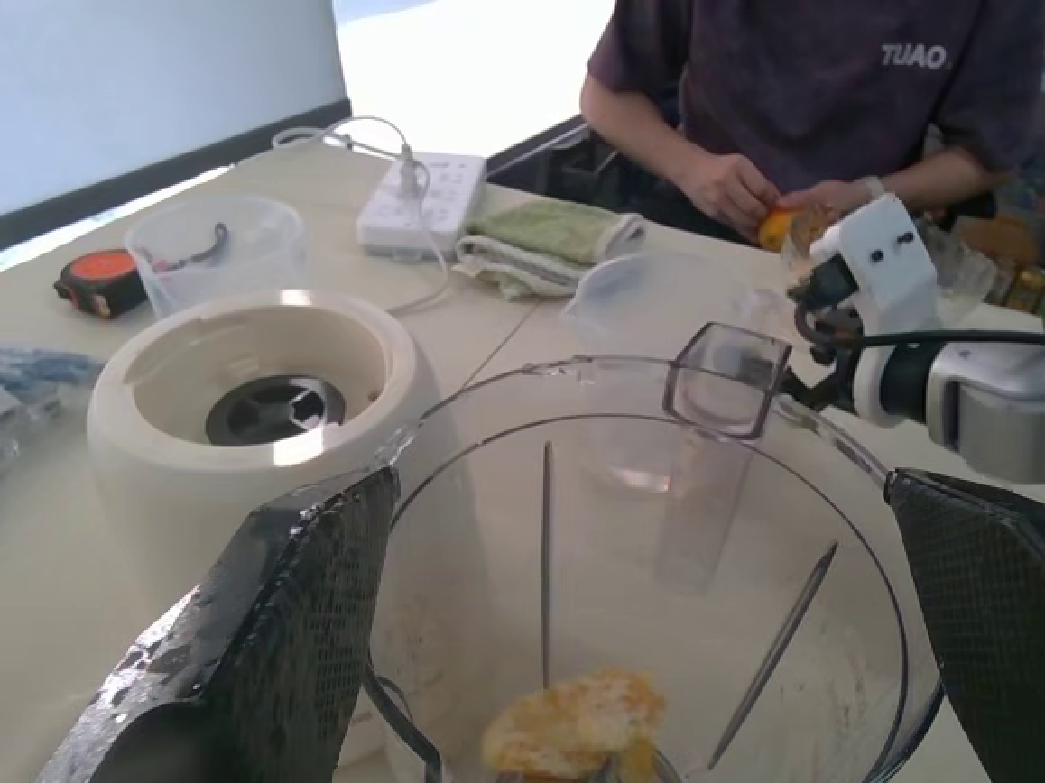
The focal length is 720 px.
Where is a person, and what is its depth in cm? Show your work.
Pixel: (813, 89)
Opposite edges: (587, 122), (1033, 122)
Span in the image = 1033 - 587 = 446 px
Real span ≈ 58.2 cm
Distance from the camera = focal length × real span / span in the image = 720 × 58.2 / 446 = 94.0 cm
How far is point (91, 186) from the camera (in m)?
0.756
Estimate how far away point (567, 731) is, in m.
0.262
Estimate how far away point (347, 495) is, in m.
0.082
